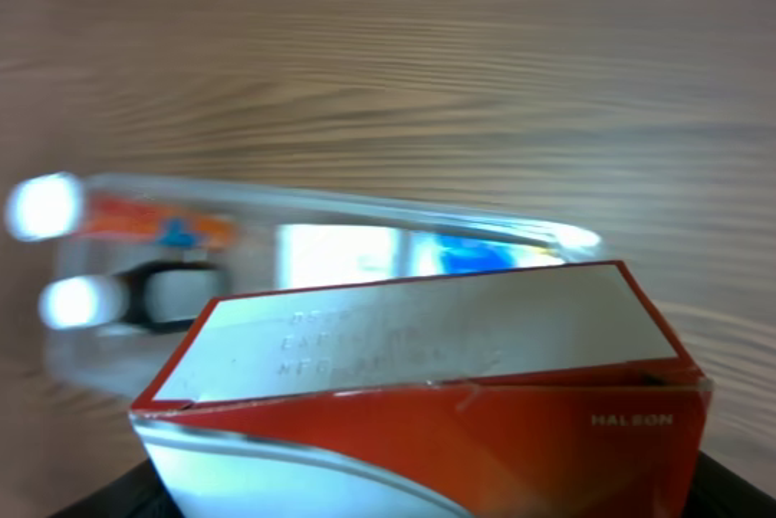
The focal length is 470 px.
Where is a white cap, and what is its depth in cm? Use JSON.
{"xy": [46, 199], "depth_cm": 25.0}
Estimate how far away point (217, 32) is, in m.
0.390
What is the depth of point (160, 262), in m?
0.344
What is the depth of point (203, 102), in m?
0.390
